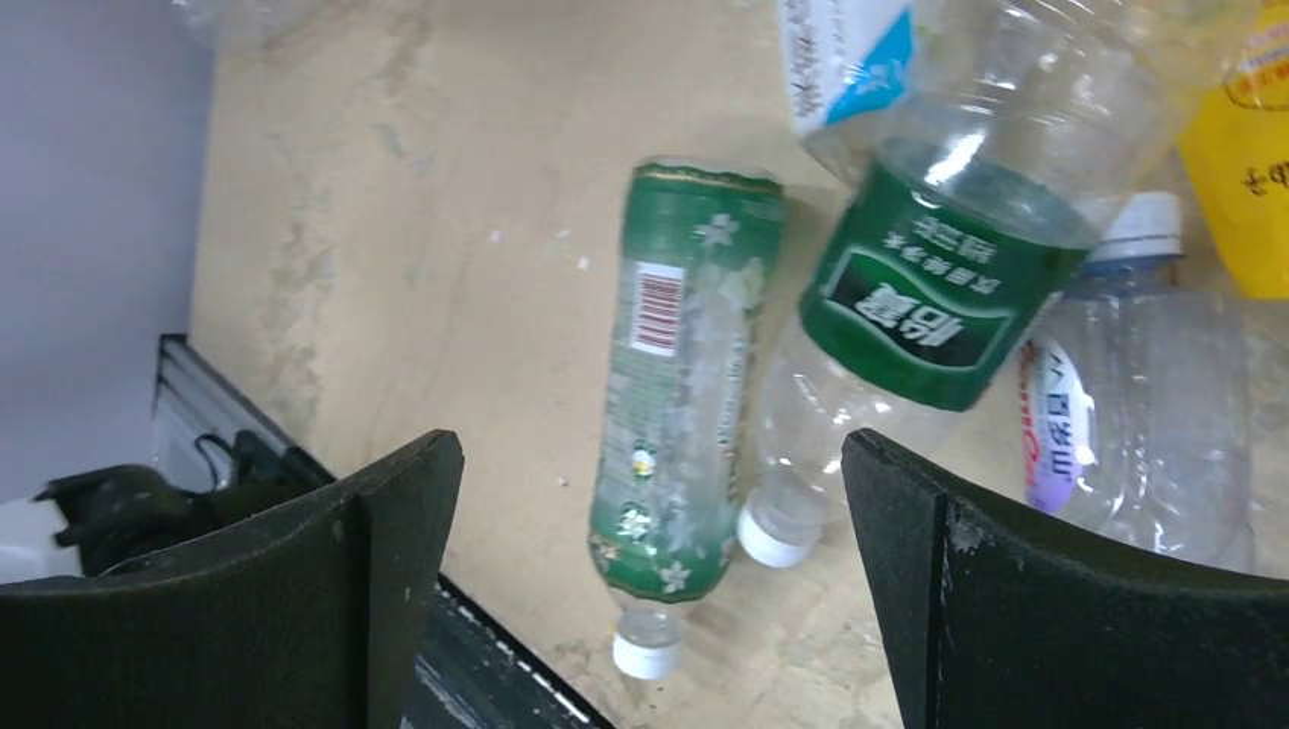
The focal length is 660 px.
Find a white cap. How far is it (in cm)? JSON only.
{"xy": [642, 661], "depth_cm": 28.4}
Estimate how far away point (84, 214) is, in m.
0.584
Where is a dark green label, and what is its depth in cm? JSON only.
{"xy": [927, 292], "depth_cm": 17.1}
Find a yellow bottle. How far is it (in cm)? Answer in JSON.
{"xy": [1238, 135], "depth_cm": 16.8}
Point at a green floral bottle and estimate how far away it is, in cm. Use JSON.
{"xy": [704, 205], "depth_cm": 23.8}
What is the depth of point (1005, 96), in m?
0.152
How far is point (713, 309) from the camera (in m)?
0.247
